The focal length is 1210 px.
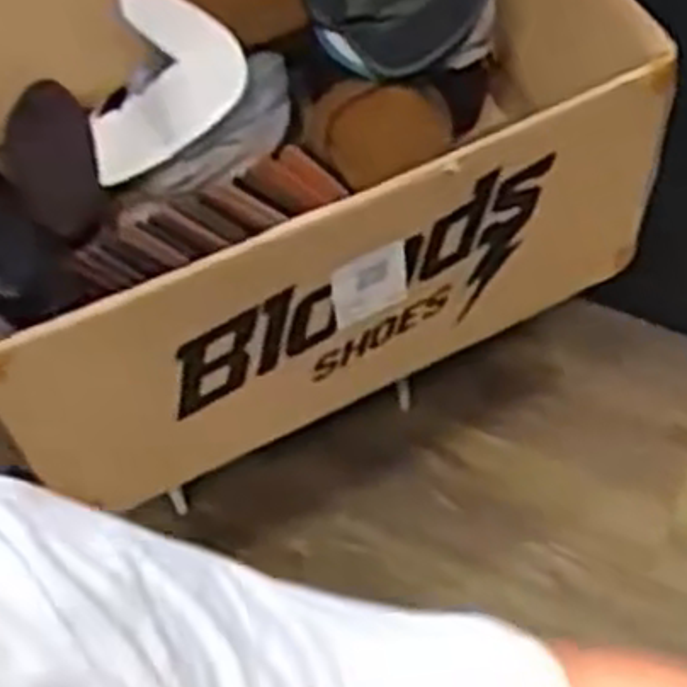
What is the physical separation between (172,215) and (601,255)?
0.471m

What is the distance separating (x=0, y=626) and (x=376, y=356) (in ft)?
3.319

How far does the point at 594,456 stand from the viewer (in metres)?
1.747

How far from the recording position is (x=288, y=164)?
1335mm

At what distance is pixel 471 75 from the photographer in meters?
1.394

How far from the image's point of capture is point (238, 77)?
4.246 ft

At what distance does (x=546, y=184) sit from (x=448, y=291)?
14.6 centimetres

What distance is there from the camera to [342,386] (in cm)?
126.2

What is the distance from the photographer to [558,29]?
1.359 m

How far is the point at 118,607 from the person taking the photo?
279 millimetres

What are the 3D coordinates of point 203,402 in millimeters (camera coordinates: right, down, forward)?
(-128, 56, 1151)

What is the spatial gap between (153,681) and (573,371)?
155.7cm

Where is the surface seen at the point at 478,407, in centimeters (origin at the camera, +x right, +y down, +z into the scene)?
(20.5, 9.6, 180.6)

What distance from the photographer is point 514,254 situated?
1229mm

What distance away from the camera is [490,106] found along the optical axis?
1439 mm

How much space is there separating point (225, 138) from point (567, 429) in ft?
2.375

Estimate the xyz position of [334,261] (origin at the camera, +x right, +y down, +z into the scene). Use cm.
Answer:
(-0.6, -7.2, 108.0)
